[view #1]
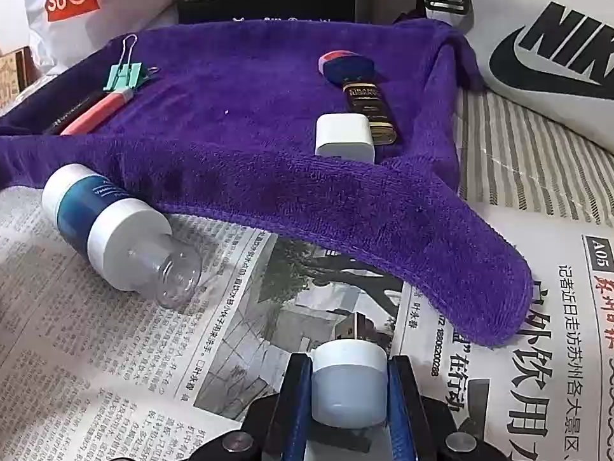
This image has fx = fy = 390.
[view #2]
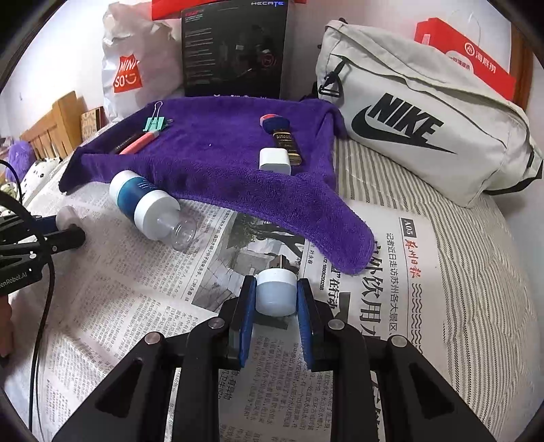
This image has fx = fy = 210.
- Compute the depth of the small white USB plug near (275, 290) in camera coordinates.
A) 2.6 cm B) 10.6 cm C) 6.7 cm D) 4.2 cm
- B
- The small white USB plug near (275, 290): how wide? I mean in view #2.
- 2.1 cm
